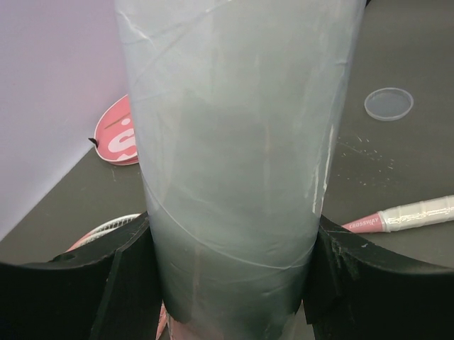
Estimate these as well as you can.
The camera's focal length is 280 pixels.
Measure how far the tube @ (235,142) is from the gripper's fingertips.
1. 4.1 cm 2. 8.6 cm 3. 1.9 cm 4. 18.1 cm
2. 8.6 cm
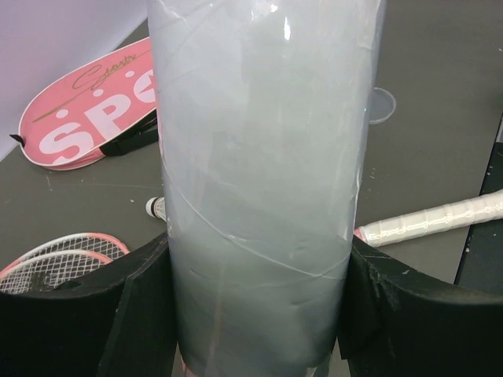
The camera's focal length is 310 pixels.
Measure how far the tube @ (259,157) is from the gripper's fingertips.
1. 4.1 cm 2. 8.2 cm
2. 8.2 cm
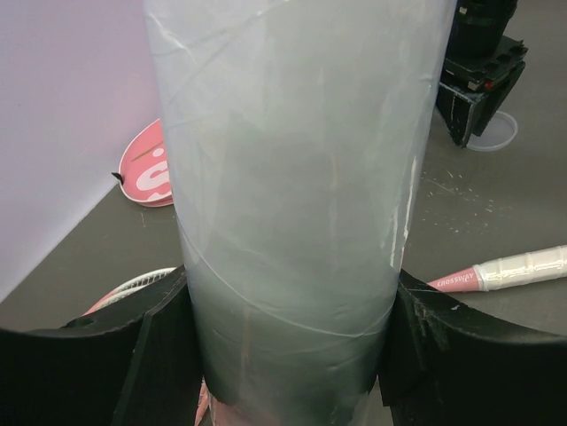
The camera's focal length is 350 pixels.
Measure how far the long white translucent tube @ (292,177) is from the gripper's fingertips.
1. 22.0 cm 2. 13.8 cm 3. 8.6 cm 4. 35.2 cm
3. 8.6 cm
